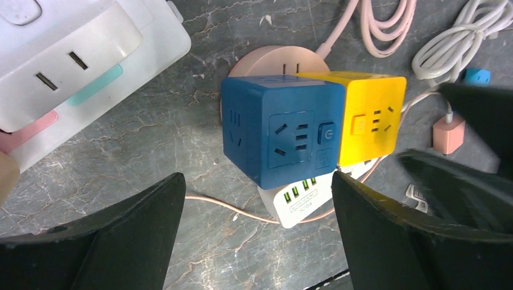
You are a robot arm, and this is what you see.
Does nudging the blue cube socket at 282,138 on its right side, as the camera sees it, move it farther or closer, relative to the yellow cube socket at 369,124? farther
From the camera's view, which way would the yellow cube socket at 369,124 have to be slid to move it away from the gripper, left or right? right
